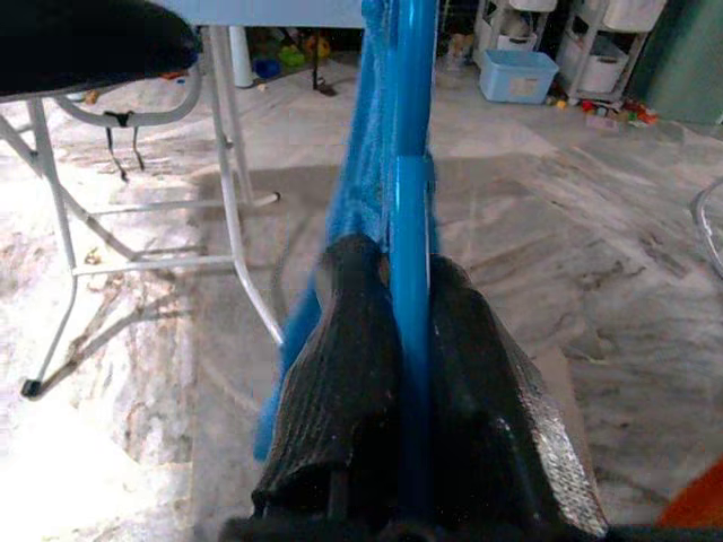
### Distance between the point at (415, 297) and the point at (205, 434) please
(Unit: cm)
91.3 cm

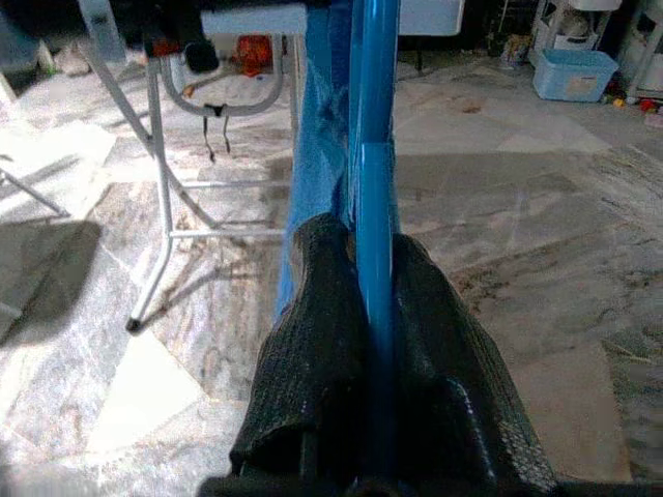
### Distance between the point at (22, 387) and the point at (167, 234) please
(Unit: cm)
46.0 cm

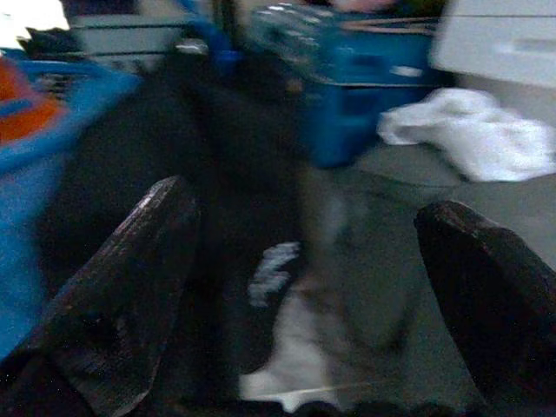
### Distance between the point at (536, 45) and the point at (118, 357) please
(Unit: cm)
70.5 cm

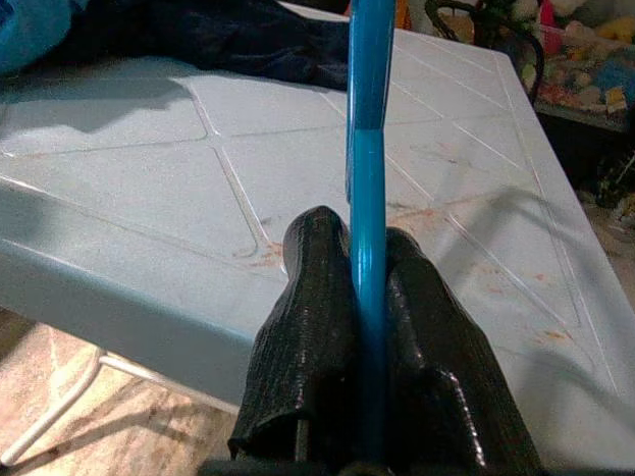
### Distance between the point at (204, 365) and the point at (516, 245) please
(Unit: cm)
16.4 cm

